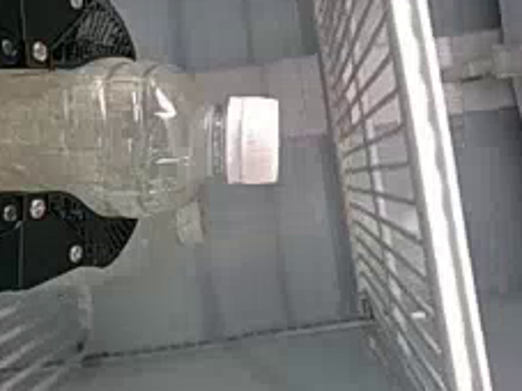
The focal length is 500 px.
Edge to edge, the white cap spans 1.7 cm.
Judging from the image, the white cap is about 2.8 cm long.
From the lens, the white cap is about 15.9 cm away.
